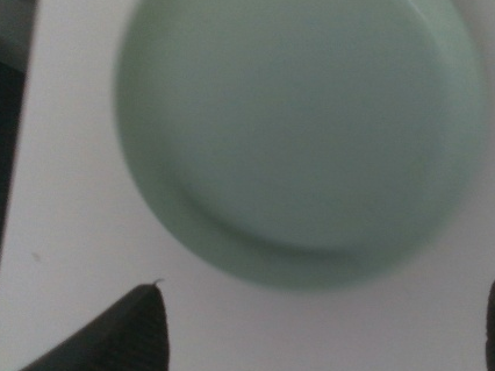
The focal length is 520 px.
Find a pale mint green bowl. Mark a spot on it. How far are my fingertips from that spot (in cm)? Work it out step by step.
Where the fingertips would meet: pixel (332, 314), depth ≈ 11.9 cm
Pale mint green bowl: pixel (301, 95), depth ≈ 27.8 cm
Forward = object depth - fingertip depth = 27.8 - 11.9 = 15.9 cm
Right of the fingertips ≈ -1.1 cm
Down from the fingertips ≈ -7.7 cm
Distance = sqrt(forward^2 + right^2 + down^2) = sqrt(15.9^2 + (-1.1)^2 + (-7.7)^2) = 17.7 cm
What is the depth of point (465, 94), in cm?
28.6
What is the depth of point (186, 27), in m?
0.272
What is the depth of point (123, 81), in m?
0.259
